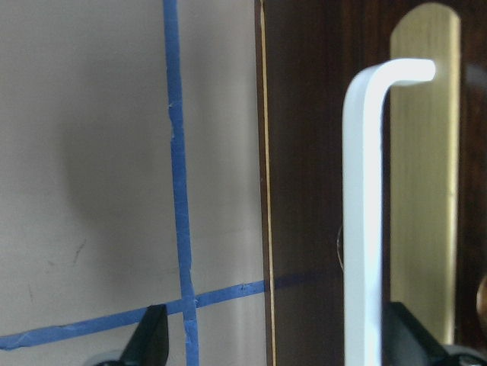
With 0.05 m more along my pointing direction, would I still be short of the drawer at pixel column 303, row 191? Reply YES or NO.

YES

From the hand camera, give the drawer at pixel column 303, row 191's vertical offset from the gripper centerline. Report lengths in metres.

up 0.05 m

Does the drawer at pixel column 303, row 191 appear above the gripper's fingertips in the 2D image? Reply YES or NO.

YES

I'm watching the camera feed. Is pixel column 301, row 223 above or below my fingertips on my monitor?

above

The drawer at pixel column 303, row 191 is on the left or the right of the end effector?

right

